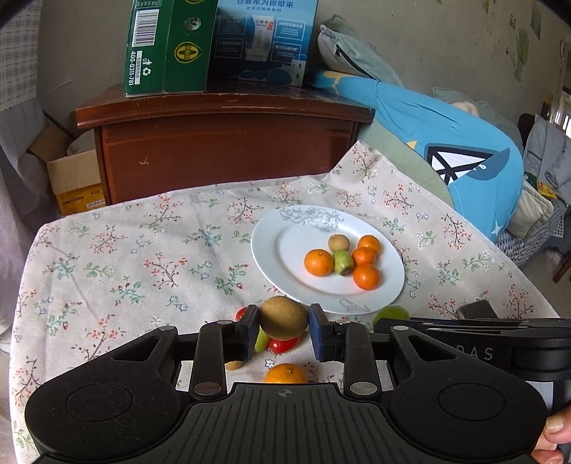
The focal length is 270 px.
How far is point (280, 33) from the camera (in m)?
0.451
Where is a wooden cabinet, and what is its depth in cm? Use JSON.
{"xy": [228, 150], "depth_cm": 38.9}
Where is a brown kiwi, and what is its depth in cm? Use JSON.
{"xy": [283, 318], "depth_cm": 13.9}
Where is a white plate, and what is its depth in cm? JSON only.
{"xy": [286, 250], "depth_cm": 33.6}
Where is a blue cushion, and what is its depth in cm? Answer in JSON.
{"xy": [457, 157], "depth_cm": 31.2}
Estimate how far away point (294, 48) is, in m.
0.475
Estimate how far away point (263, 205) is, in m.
0.399
